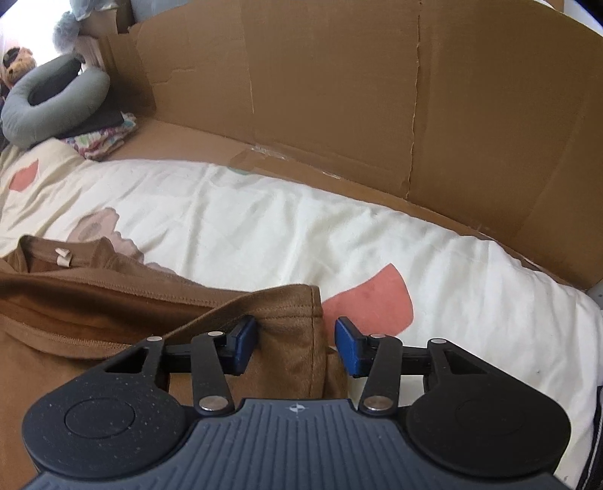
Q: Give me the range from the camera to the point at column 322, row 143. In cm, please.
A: 29.3 cm
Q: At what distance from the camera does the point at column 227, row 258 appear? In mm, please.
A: 220 mm
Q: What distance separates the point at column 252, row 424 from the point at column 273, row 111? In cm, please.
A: 33.1 cm
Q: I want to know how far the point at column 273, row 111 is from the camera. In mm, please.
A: 306 mm
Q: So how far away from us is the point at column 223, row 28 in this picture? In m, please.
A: 0.253 m
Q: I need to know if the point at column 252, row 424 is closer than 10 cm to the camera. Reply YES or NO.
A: YES
